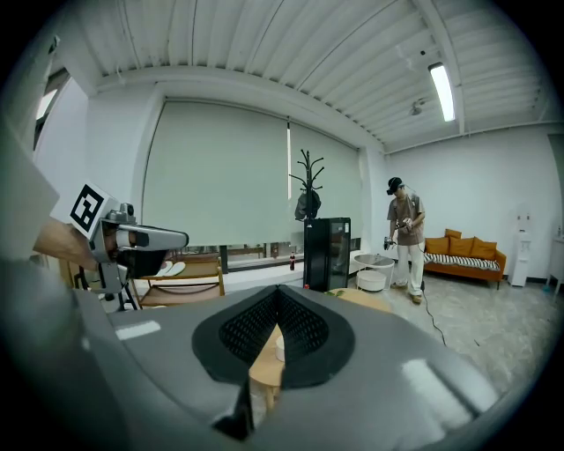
The Euclidean distance from the surface at (198,296) to the surface at (288,102) measures two hundred forty-two centimetres.
The depth of the surface at (331,231) is one hundred thirty centimetres.
The vector from the surface at (331,231) to the surface at (365,291) has a length of one hundred eighteen centimetres.
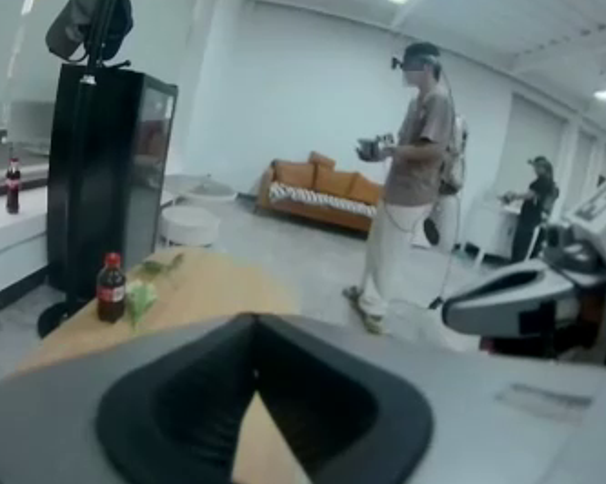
The Euclidean distance from the surface at (151,315) to the surface at (412,257) measures three hundred four centimetres.
The depth of the surface at (255,135) is three hundred nineteen centimetres.
The vector from the surface at (295,35) to the surface at (448,111) has a length of two hundred fifty-five centimetres.
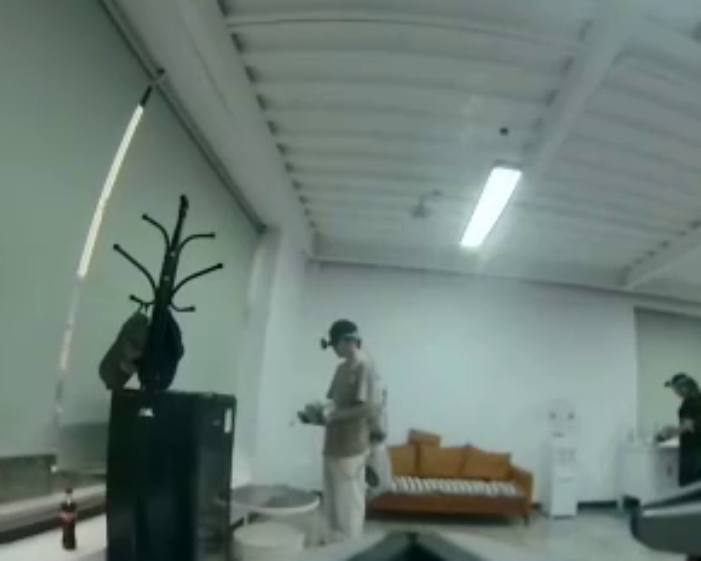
The Euclidean distance from the surface at (588,124) to the surface at (634,332) measures three hundred centimetres.
The depth of the surface at (325,197) is three hundred thirty-six centimetres.
The vector from the surface at (325,197) to the surface at (395,182) has a length of sixty-eight centimetres.
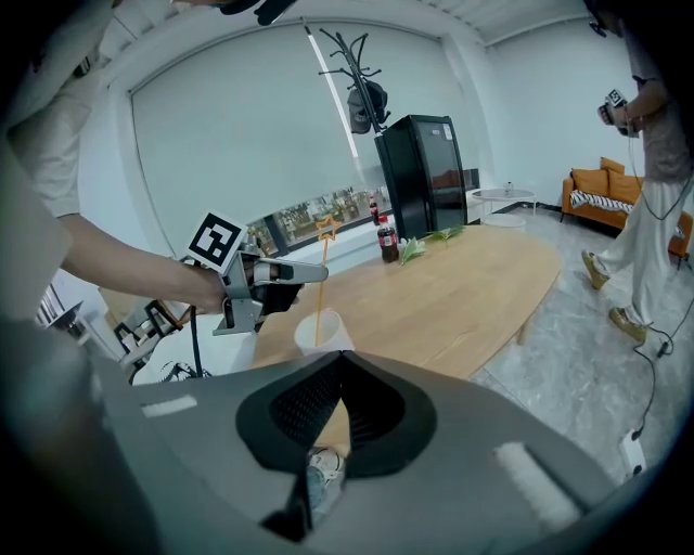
The Euclidean distance from the surface at (396,244) to the surface at (356,131) measures seventy-seven centimetres.
The depth of the surface at (454,142) is seventy-seven centimetres.
The vector from the surface at (428,130) to the surface at (454,142) has a length of twenty-three centimetres.
